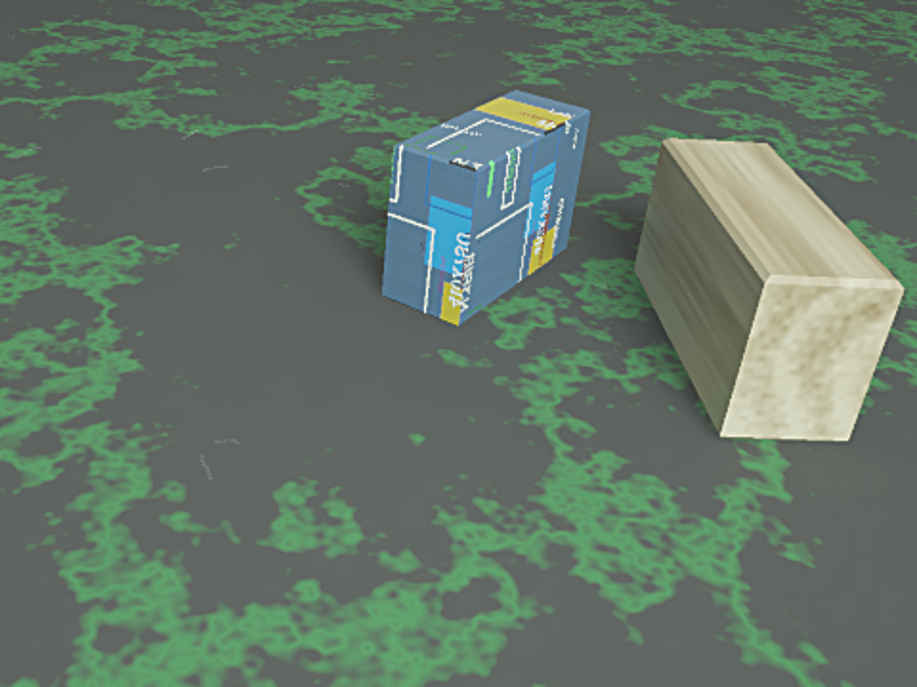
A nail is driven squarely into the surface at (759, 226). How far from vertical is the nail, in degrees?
0
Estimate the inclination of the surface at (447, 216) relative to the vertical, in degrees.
0
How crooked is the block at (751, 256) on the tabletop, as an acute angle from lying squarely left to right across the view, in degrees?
84
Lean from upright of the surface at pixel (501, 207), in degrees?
0
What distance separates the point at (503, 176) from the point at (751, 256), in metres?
0.07
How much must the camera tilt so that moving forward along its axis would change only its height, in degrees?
59
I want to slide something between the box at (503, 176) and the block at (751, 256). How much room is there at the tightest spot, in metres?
0.02
